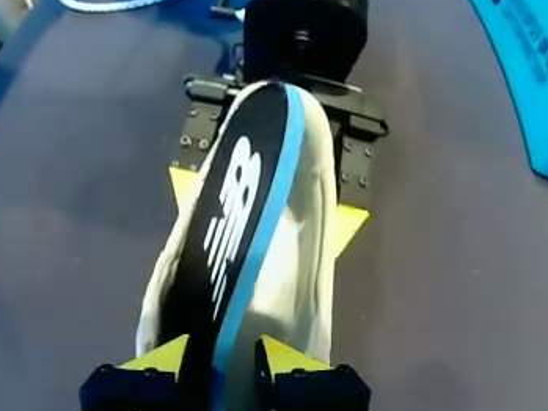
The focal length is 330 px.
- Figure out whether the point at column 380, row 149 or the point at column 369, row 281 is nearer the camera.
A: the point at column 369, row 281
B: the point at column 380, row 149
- A
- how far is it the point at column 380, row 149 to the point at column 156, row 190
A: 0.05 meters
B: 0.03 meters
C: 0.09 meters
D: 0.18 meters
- D
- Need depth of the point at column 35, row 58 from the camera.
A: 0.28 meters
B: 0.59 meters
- A
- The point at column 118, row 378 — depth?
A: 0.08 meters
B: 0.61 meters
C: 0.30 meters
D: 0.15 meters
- A
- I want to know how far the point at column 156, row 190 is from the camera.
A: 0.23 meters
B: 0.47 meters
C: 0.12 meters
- A
